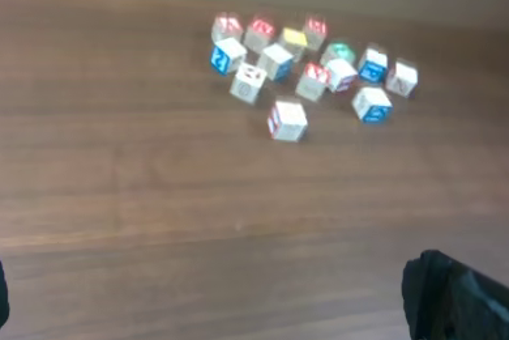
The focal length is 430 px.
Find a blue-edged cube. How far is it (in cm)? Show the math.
Pixel: (230, 51)
Endpoints: (214, 67), (239, 42)
Size in the image = √((239 − 214)² + (67 − 42)²) = 35 px
Real size ≈ 4.3 cm
Depth = focal length × real size / size in the image = 430 × 4.3 / 35 = 52.8 cm
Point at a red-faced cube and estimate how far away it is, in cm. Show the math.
Pixel: (313, 80)
Endpoints: (305, 97), (320, 67)
Size in the image = √((320 − 305)² + (97 − 67)²) = 34 px
Real size ≈ 4.0 cm
Depth = focal length × real size / size in the image = 430 × 4.0 / 34 = 50.6 cm
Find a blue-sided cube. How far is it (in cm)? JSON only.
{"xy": [375, 58], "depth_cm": 58.1}
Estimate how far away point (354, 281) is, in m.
0.365
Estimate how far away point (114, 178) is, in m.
0.377
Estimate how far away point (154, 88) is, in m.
0.471
